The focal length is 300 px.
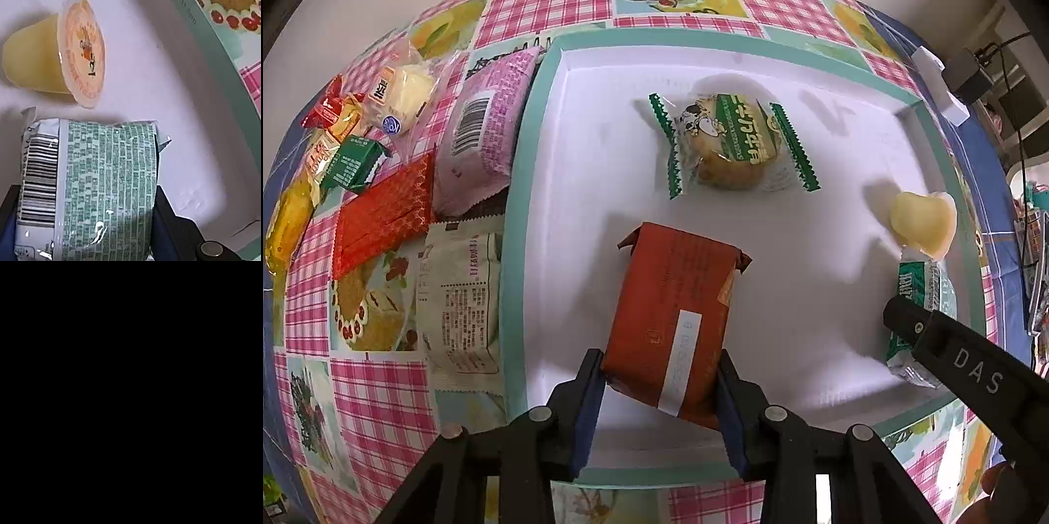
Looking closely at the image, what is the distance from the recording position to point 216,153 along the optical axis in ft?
0.460

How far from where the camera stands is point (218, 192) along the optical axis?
139mm

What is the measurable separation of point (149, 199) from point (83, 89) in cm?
4.7

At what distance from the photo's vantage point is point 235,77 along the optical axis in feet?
0.392

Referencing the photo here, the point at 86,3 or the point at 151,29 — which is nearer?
the point at 86,3

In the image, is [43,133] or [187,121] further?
[187,121]

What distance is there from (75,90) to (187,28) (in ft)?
0.211

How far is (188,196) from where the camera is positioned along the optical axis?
0.137 m

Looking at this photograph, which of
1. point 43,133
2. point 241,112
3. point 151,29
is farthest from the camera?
point 151,29

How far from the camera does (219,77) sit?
0.422 ft

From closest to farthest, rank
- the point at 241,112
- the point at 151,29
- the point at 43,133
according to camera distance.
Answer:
the point at 43,133
the point at 241,112
the point at 151,29

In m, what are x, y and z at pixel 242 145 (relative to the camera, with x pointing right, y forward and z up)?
(0.052, 0.131, -0.007)

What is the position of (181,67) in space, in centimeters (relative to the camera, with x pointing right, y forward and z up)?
(2.6, 14.4, 3.1)

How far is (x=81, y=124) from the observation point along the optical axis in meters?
0.108

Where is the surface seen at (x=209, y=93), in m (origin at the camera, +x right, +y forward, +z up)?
(0.038, 0.138, 0.017)

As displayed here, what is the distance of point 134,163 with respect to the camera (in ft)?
0.353

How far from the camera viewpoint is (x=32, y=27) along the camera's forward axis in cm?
10.9

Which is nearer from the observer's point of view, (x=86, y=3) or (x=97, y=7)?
(x=86, y=3)

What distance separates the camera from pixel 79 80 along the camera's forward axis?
10.8cm

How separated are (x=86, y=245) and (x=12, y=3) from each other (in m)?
0.129

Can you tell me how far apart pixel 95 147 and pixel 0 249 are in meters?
0.049

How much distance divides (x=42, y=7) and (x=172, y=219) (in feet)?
0.399
